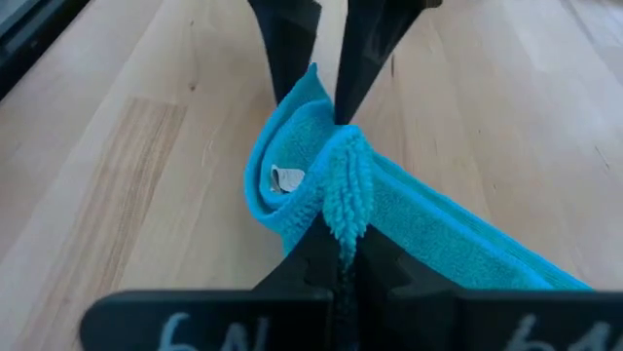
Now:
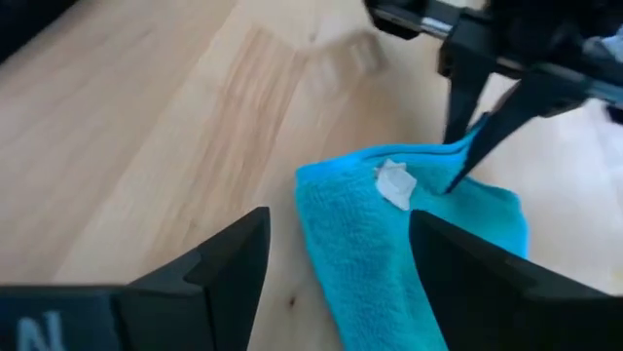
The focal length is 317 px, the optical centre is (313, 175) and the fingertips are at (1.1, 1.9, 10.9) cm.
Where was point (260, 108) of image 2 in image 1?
[136, 171]
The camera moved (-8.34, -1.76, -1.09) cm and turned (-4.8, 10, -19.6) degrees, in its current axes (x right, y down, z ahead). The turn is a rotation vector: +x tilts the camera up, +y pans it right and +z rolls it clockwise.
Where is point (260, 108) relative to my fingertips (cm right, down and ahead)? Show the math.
Same point in image 1: (136, 171)
Lens distortion: small
Without the rotation = (136, 171) rotated by (4.8, -10, 19.6) degrees = (71, 65)
Parallax in x = 71 − 260 = -189 px
Pixels from centre = 71 − 313 = -242 px
Depth = (focal length × move right − pixels from centre × move ahead) / parallax = (317 × (-8.34) − (-242) × (-1.09)) / (-189) = (-2643.78 − 263.78) / (-189) = -2907.56 / (-189) = 15.4 cm
Right of the camera = (x − centre x) × depth / focal length = (260 − 313) × 15.4 / 317 = -2.6 cm
Down from the camera = (y − centre y) × depth / focal length = (108 − 175) × 15.4 / 317 = -3.3 cm
Offset = (right, down, depth) − fingertips = (-2.6, -3.3, 15.4) − (1.1, 1.9, 10.9) = (-3.7, -5.2, 4.5) cm
Between the fingers? no
